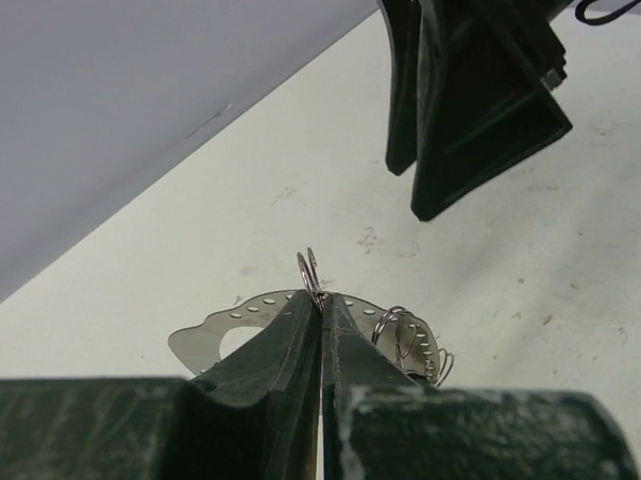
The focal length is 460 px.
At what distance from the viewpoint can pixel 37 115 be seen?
590 mm

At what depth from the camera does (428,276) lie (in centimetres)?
44.1

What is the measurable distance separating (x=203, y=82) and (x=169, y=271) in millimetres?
340

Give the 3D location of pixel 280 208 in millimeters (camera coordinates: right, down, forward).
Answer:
(-49, -38, 568)

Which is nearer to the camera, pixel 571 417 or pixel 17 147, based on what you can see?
pixel 571 417

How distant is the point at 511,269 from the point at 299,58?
22.66 inches

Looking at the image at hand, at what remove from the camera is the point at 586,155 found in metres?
0.486

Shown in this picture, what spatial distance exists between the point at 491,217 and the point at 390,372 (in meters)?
0.420

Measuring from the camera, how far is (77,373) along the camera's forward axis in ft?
1.592

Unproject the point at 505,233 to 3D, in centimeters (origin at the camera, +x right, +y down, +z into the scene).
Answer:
(18.4, -0.7, 44.9)

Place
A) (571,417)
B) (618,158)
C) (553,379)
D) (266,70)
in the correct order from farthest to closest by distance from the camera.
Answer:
1. (266,70)
2. (618,158)
3. (553,379)
4. (571,417)

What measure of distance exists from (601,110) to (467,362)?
1.171ft

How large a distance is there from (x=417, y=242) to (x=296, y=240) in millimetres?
137

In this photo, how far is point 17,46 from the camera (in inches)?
21.48

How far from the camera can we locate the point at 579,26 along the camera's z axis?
0.648m

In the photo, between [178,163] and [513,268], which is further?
[178,163]

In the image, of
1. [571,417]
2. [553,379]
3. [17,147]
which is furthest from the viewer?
[17,147]

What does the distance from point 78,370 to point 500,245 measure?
458 millimetres

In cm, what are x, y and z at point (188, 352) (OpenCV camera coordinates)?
(-13.2, 11.3, 46.4)

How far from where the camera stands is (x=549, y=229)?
1.433 feet

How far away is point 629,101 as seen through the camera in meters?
0.519

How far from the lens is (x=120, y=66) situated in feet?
2.083

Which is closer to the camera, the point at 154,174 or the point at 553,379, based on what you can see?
the point at 553,379
